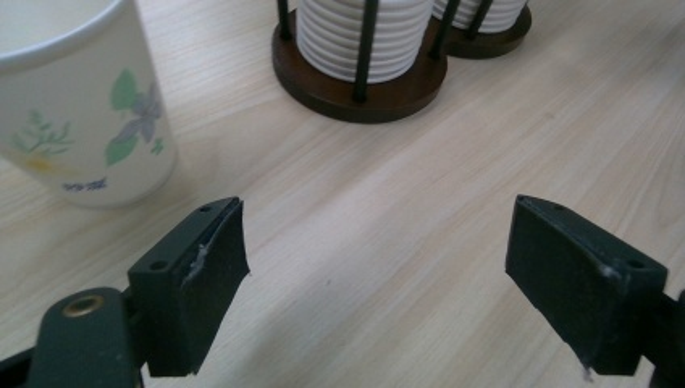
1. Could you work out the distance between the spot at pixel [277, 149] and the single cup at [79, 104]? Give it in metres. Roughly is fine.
0.09 metres
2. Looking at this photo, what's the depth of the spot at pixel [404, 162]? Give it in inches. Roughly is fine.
7 inches
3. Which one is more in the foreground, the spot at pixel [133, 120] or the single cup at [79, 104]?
the single cup at [79, 104]
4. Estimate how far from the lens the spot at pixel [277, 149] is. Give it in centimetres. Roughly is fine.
18 centimetres
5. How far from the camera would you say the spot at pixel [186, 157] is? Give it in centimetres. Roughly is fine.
17 centimetres
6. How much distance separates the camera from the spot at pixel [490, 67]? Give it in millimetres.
237 millimetres
